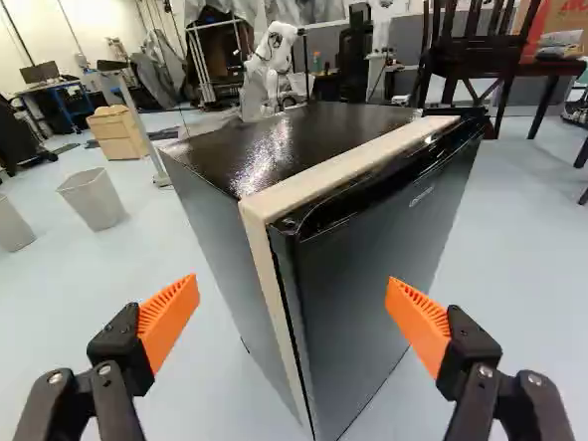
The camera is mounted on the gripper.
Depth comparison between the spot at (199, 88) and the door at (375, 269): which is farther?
spot at (199, 88)
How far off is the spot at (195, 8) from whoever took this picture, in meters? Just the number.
4.001
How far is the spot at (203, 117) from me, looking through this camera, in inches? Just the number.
191.7
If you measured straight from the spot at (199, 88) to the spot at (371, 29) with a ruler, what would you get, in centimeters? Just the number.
497.5
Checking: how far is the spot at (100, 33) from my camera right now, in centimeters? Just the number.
581.5
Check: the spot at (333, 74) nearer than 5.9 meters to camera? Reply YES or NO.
YES
